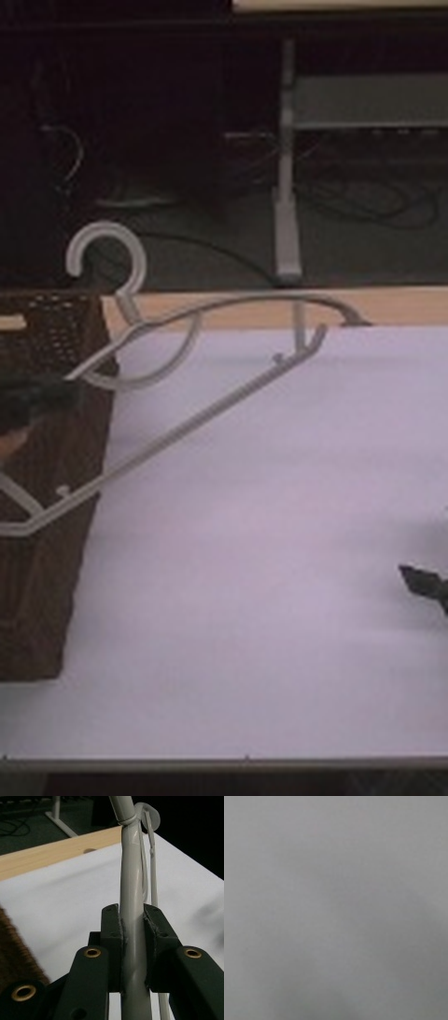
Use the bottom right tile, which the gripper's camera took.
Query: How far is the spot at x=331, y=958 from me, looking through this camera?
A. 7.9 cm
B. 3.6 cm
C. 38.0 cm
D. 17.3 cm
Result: D
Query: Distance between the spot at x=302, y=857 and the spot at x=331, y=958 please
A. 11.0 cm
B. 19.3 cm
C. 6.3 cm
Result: C
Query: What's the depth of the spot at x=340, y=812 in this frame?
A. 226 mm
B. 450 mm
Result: A
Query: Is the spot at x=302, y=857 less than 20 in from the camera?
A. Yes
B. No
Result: A
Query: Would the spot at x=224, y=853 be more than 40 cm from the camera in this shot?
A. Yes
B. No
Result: B
